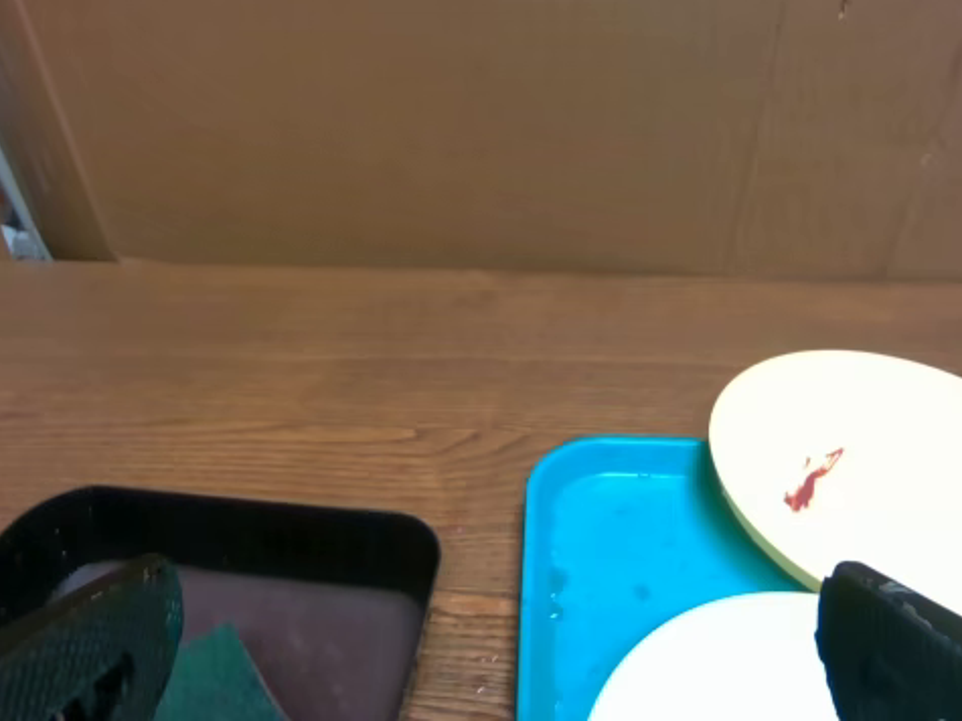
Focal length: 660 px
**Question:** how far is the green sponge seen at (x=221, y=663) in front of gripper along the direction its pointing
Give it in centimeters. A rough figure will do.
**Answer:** 9 centimeters.

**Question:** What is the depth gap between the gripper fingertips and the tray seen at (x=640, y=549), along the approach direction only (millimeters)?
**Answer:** Something like 174 millimeters.

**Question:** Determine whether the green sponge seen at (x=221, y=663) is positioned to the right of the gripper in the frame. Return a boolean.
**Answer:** False

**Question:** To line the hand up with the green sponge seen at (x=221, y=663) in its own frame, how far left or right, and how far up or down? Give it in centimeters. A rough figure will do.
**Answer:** Shift 10 centimeters to the left and 13 centimeters down.

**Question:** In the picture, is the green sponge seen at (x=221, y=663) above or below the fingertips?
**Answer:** The green sponge seen at (x=221, y=663) appears below the fingertips in the picture.

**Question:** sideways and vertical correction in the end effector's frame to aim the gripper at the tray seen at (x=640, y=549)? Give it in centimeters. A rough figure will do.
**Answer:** The in-plane displacement from the gripper axis to the tray seen at (x=640, y=549) amounts to 7 centimeters to the right and 15 centimeters down.

